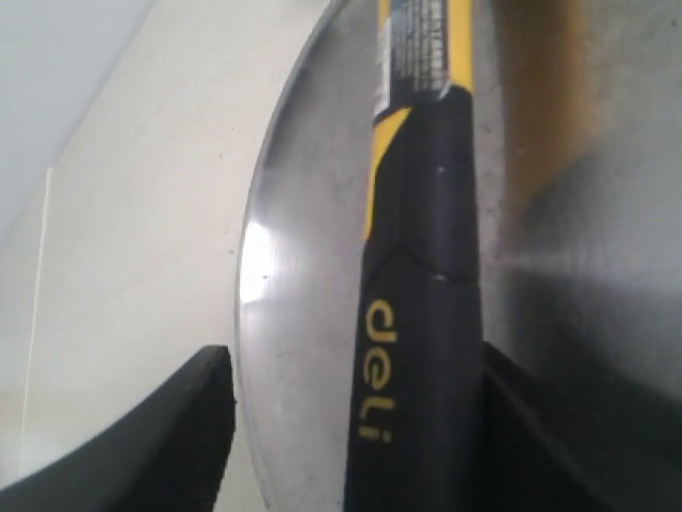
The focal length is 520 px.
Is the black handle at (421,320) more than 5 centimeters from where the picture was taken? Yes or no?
Yes.

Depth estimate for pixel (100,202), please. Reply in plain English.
Around 41.5 centimeters.

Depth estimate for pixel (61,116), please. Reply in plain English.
Estimated at 51.5 centimeters.

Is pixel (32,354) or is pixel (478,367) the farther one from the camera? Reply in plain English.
Pixel (32,354), I'd say.

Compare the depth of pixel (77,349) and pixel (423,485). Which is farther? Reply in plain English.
Pixel (77,349) is further away.

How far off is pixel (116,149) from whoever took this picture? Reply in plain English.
Approximately 39.9 centimeters.

